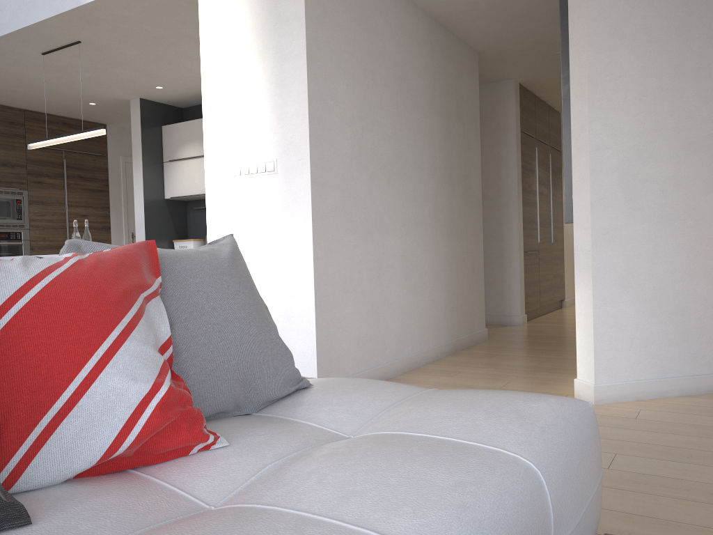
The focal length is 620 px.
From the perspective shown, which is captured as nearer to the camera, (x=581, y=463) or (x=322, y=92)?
(x=581, y=463)

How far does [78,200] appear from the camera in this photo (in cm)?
737

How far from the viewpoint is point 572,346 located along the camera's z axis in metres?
4.87

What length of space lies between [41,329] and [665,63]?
10.5ft

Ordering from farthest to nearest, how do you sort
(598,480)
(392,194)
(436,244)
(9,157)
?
1. (9,157)
2. (436,244)
3. (392,194)
4. (598,480)

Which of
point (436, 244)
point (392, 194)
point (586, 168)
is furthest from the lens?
point (436, 244)

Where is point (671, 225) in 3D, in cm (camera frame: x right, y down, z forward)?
(162, -22, 317)

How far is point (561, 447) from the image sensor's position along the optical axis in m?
1.24

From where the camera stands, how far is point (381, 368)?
3.78 meters

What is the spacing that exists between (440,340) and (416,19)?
7.54ft

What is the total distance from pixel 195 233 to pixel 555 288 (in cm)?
435

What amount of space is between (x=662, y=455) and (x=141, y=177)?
5676 mm

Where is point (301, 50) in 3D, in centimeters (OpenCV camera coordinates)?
(-28, -112, 319)

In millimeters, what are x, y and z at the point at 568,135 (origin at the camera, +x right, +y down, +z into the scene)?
(1116, -695, 3250)

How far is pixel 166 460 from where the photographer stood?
1093 millimetres

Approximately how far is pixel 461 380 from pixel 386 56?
2075 mm

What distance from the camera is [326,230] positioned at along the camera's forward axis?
10.9 ft

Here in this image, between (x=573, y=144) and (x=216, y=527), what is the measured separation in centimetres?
287

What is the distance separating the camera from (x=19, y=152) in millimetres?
6769

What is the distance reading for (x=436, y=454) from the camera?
1.09 m

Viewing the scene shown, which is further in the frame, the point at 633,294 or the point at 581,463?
the point at 633,294

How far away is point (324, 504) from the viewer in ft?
2.94

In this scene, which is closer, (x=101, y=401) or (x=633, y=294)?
(x=101, y=401)
